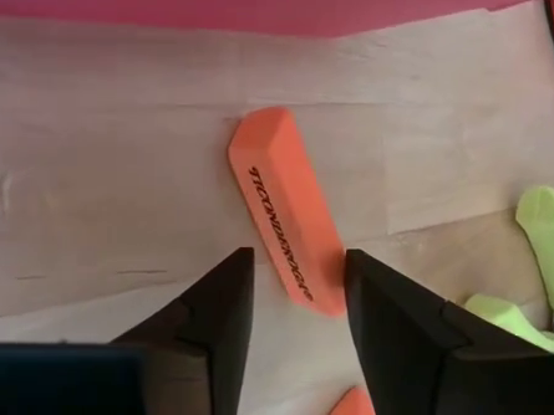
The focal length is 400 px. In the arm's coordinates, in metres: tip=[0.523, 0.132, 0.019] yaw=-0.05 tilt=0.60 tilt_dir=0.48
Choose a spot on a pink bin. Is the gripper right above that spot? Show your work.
Pink bin: at (279, 0)
Where the gripper would land: (297, 265)
Offset right in the image: about -0.014 m
Offset up in the image: about 0.063 m
Image right, in the arm's axes = (cos(yaw), sin(yaw)) = (cos(-0.05), sin(-0.05)) = (0.999, -0.050)
Image up, in the arm's axes = (-sin(yaw), cos(yaw)) = (0.050, 0.999)
Move = offset right * image right + offset up * image up = -0.014 * (0.999, -0.050) + 0.063 * (0.050, 0.999) = (-0.011, 0.064) m
Goal = tip + move = (0.523, 0.132) + (-0.011, 0.064) = (0.512, 0.196) m
Distance to move = sqrt((-0.011)^2 + 0.064^2) = 0.065 m
Lined up (within 0.02 m)? 0.065 >= 0.02, so no
